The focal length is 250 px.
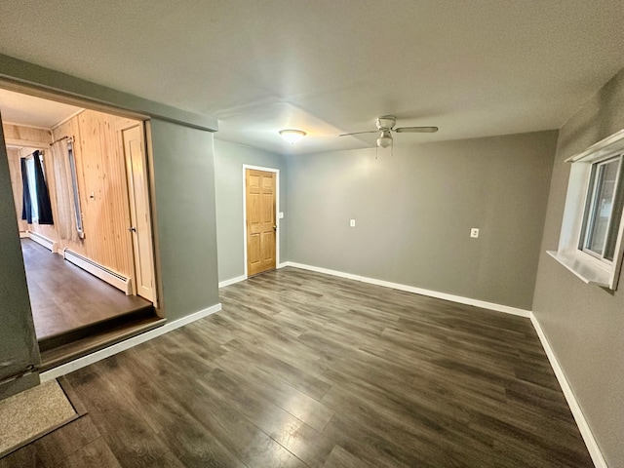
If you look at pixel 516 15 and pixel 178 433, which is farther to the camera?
pixel 178 433

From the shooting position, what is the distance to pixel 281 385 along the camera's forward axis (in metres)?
2.10

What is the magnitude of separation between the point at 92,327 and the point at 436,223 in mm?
4511

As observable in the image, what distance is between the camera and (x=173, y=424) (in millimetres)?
1718

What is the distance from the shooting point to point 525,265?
11.0ft

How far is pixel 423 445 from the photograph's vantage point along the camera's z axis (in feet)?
5.27

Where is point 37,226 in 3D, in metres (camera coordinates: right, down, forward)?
(-6.96, -0.19, 6.37)

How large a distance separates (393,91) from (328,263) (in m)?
3.60

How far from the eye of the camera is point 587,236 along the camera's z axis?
237 cm

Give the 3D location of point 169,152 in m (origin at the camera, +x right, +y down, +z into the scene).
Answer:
(-1.55, -0.88, 2.72)

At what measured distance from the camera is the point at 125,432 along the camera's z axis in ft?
5.41

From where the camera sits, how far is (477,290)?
12.1 feet

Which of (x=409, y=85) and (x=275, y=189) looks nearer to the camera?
(x=409, y=85)

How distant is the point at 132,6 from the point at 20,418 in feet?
8.81

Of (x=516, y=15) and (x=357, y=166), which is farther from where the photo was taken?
(x=357, y=166)

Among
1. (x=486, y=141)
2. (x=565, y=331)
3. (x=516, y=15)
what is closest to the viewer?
(x=516, y=15)

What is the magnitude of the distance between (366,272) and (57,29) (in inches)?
178

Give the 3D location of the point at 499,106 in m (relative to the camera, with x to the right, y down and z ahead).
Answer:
(1.77, -1.20, 2.38)

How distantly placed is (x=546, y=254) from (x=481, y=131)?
1702 millimetres

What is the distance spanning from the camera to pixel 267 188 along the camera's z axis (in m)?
5.12

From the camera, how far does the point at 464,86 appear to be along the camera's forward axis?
197cm

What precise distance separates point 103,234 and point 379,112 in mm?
4110

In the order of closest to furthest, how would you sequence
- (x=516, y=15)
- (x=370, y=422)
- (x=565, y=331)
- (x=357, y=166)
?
(x=516, y=15) < (x=370, y=422) < (x=565, y=331) < (x=357, y=166)
